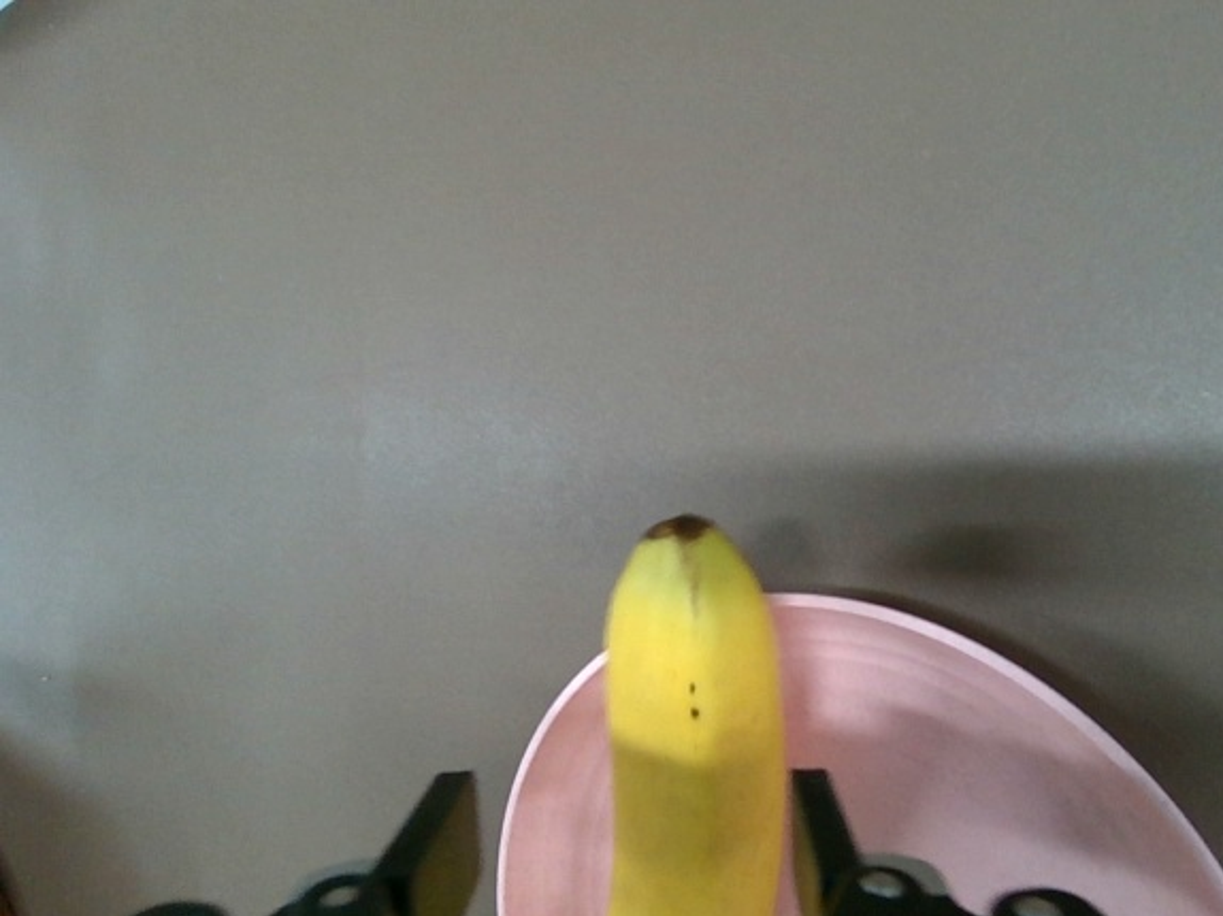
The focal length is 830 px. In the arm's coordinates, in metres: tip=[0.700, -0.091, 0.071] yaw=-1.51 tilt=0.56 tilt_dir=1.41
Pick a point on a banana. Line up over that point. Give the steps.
Banana: pixel (693, 791)
Where the gripper would land: (638, 811)
Gap right in the picture ≈ 0.012 m
Gap up in the picture ≈ 0.005 m
Picture right, in the arm's axes = (cos(yaw), sin(yaw)) = (cos(-1.51), sin(-1.51)) = (0.061, -0.998)
Picture up, in the arm's axes = (-sin(yaw), cos(yaw)) = (0.998, 0.061)
Move = gap right * picture right + gap up * picture up = 0.012 * (0.061, -0.998) + 0.005 * (0.998, 0.061) = (0.006, -0.012) m
Target = tip + move = (0.700, -0.091) + (0.006, -0.012) = (0.706, -0.103) m
Length of the move = sqrt(0.006^2 + (-0.012)^2) = 0.013 m
Lined up before moving (within 0.02 m)? 0.013 < 0.02, so yes
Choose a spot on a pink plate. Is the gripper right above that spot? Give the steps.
Pink plate: pixel (959, 791)
Where the gripper would land: (638, 811)
Gap right in the picture ≈ 0.050 m
Gap up in the picture ≈ -0.007 m (as if seen from straight overhead; perspective puts the point's pixel above the landing spot)
Picture right, in the arm's axes = (cos(yaw), sin(yaw)) = (cos(-1.51), sin(-1.51)) = (0.061, -0.998)
Picture up, in the arm's axes = (-sin(yaw), cos(yaw)) = (0.998, 0.061)
Move = gap right * picture right + gap up * picture up = 0.050 * (0.061, -0.998) + (-0.007) * (0.998, 0.061) = (-0.004, -0.050) m
Target = tip + move = (0.700, -0.091) + (-0.004, -0.050) = (0.696, -0.141) m
Length of the move = sqrt((-0.004)^2 + (-0.050)^2) = 0.050 m
Lined up (within 0.02 m)? 0.050 >= 0.02, so no
